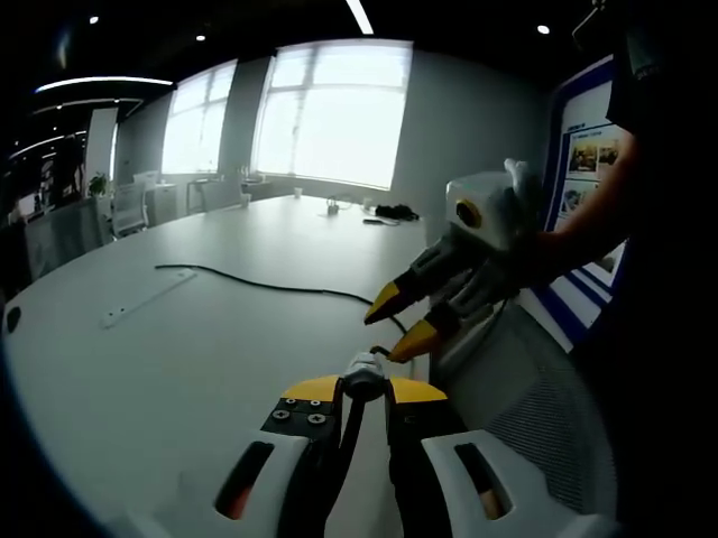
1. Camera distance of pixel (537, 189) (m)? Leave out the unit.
0.14
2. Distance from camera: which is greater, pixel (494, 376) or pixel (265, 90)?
pixel (265, 90)
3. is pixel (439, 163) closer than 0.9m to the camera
nope
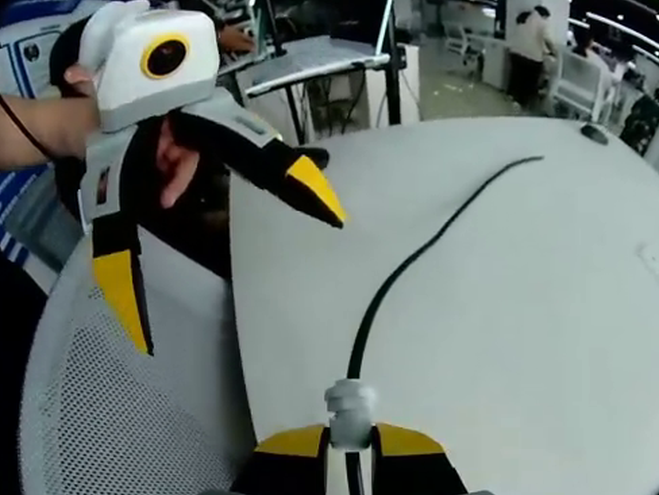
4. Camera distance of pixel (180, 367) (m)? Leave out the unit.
0.22
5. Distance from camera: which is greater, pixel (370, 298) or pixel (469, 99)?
pixel (469, 99)
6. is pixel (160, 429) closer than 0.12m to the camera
nope
